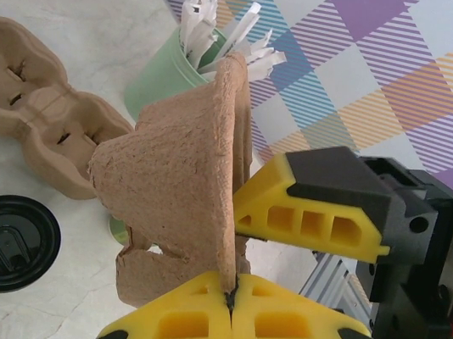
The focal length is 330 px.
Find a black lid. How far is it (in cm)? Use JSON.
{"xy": [9, 231], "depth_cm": 32.8}
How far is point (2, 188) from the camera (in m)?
0.374
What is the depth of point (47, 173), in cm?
34.8
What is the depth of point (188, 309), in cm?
7.0
